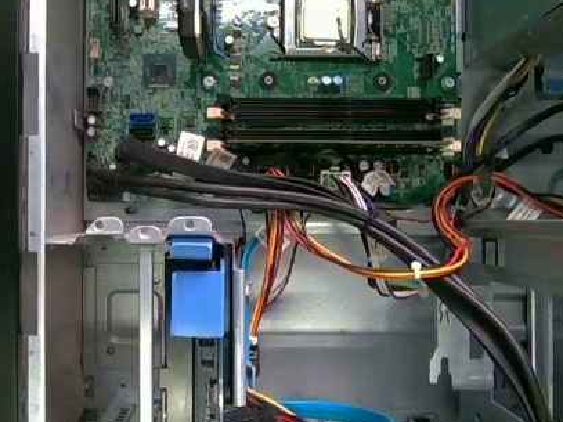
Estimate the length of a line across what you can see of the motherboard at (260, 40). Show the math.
True span ~ 24.2 cm
Edges: (89, 40), (455, 40)
Apparent span = 455 - 89 = 366 px
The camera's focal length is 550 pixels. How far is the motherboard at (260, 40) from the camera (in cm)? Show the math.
Depth = focal length * true span / apparent span = 550 * 24.2 / 366 = 36.4 cm
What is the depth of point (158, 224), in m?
0.37
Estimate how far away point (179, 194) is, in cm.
28.9
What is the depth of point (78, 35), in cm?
35.3
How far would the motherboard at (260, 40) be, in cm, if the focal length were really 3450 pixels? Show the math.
Depth = focal length * true span / apparent span = 3450 * 24.2 / 366 = 228.1 cm
